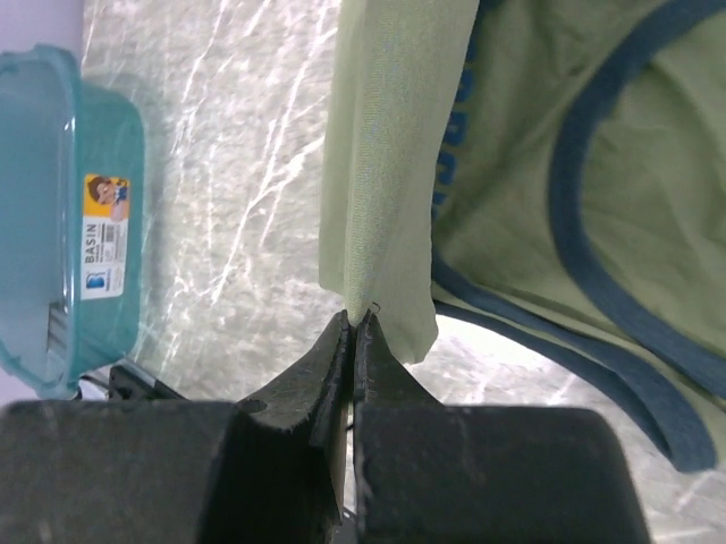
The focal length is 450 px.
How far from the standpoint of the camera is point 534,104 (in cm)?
25.8

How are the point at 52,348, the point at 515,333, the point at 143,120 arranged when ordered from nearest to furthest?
1. the point at 515,333
2. the point at 143,120
3. the point at 52,348

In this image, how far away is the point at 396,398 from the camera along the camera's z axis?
8.0 centimetres

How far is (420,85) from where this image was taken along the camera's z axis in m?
0.128

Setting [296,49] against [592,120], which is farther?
[296,49]

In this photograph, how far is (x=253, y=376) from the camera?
16.19 inches

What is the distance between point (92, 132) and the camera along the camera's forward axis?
1.388 ft

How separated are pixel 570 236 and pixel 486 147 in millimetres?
74

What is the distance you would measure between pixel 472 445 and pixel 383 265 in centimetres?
10.6

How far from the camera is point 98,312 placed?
18.12 inches

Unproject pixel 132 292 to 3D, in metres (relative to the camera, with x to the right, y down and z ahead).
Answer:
(-0.270, 0.026, 0.498)

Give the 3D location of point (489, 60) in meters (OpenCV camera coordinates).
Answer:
(0.072, -0.128, 0.271)

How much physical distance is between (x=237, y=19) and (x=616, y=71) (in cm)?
31.8

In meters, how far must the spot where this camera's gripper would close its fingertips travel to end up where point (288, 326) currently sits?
0.243

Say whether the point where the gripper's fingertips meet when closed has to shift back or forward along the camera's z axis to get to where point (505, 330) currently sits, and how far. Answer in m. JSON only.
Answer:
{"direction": "forward", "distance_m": 0.125}

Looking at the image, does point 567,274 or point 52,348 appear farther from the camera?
point 52,348

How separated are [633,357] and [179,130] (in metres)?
0.439

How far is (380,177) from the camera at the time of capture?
12.8 centimetres

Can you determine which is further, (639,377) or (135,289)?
(135,289)

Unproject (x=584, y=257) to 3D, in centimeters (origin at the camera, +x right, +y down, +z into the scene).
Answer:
(11.9, -0.7, 24.8)

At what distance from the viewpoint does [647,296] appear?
9.17 inches

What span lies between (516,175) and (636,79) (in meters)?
0.076

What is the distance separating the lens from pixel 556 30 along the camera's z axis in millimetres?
249

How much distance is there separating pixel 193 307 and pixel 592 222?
1.235ft

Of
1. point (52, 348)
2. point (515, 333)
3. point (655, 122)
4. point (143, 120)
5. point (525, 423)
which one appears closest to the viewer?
point (525, 423)

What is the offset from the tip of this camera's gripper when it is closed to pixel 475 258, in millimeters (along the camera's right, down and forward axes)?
(71, -25, 135)

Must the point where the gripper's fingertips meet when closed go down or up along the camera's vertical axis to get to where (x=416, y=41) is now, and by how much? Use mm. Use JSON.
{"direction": "up", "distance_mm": 82}
